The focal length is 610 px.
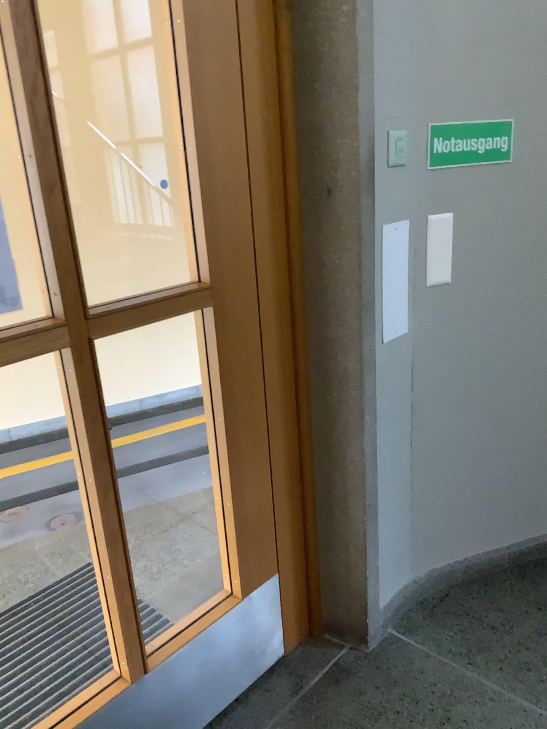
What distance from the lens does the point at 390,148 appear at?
63.6 inches

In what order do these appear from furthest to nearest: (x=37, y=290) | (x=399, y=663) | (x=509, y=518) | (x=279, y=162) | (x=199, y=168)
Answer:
(x=509, y=518)
(x=399, y=663)
(x=279, y=162)
(x=199, y=168)
(x=37, y=290)

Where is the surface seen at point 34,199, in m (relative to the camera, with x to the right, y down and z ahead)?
(-0.43, -0.29, 1.11)

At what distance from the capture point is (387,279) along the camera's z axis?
68.0 inches

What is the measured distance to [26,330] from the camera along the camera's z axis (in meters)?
1.14

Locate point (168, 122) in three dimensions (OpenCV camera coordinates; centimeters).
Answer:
(-22, -49, 128)

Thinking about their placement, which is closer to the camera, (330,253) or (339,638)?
(330,253)

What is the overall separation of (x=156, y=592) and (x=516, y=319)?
1.57 meters

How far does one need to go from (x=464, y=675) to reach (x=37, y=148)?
1790 millimetres

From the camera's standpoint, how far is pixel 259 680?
1.84 m

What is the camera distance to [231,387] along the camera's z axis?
5.10 ft

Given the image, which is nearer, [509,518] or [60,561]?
[509,518]

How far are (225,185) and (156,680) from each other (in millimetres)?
1226

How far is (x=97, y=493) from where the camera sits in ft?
4.35

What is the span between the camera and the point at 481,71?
1.70m

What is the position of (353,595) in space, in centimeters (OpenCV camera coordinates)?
(25, 74, 187)

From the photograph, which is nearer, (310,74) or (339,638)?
(310,74)

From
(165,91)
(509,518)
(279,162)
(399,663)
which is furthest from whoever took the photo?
(509,518)

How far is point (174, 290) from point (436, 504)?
4.10 feet

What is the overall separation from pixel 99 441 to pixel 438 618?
4.44 ft

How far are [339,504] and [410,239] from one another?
800mm

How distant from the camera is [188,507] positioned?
274cm

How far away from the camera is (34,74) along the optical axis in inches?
41.5
